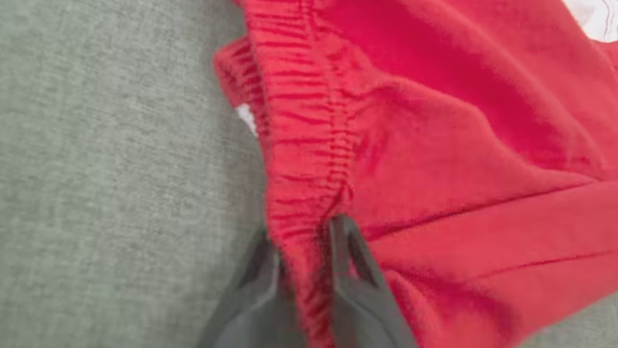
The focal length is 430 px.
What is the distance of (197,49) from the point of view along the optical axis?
10.8cm

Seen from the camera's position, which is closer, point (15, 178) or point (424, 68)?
point (15, 178)

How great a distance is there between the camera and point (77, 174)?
0.083 metres

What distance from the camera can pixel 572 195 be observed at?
0.468 feet

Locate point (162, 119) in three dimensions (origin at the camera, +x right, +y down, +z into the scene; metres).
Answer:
(-0.033, -0.012, 0.096)

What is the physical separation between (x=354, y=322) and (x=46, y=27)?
0.089 metres

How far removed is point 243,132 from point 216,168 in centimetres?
1.3

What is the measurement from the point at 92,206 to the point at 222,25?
0.060 meters

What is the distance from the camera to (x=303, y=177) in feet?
0.323

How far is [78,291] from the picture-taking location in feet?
0.249

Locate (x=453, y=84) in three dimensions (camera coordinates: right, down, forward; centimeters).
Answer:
(4.7, -2.9, 14.0)

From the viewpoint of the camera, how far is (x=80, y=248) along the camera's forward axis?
0.078 meters

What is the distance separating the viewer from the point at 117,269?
0.080 meters

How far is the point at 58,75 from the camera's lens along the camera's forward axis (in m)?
0.088

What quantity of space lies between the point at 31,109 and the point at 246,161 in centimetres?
4.6

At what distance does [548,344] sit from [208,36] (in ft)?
0.447

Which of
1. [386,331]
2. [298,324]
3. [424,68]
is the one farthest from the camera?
[424,68]

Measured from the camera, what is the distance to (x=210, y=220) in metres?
0.092

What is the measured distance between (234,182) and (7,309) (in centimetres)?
5.0

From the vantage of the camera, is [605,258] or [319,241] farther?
[605,258]

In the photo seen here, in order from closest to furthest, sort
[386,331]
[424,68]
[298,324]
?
[386,331] → [298,324] → [424,68]

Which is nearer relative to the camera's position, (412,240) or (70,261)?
(70,261)

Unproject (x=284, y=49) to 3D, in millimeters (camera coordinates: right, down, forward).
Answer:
(-6, -31, 107)
